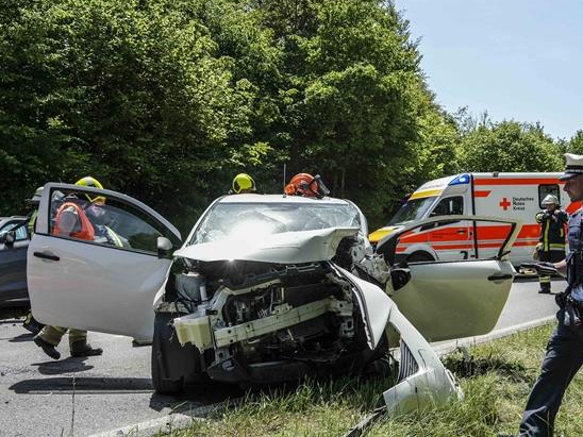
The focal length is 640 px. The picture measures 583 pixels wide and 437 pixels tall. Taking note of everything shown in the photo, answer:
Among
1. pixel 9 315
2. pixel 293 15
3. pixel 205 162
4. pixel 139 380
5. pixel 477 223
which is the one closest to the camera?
pixel 139 380

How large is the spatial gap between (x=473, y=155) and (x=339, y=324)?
117 ft

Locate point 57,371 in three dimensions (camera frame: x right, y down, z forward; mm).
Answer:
(-2180, 1431, 6095)

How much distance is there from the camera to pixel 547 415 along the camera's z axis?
3.63 m

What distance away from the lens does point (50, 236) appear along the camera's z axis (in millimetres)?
5908

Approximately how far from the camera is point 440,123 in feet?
121

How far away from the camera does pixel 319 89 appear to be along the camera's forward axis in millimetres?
23138

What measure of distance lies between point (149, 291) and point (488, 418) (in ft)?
10.5

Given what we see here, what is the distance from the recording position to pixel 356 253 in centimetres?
534

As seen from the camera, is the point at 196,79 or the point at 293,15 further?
the point at 293,15

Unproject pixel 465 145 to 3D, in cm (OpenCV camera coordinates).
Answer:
(1131, -478, 4141)

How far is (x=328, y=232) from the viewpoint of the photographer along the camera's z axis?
4.58 metres

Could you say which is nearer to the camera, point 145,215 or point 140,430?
point 140,430

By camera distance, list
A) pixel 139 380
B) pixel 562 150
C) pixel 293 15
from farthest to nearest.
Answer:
pixel 562 150
pixel 293 15
pixel 139 380

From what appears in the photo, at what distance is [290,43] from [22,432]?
25.9 meters

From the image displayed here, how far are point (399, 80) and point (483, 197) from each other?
985 centimetres

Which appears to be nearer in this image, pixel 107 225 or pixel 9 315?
pixel 107 225

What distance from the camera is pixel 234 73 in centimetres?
2337

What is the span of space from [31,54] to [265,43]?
1299 cm

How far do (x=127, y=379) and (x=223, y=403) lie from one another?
1412 mm

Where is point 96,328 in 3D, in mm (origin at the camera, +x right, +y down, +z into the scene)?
(-1743, 979, 5816)

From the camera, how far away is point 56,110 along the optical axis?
14.5m

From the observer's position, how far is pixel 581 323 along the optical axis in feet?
11.7
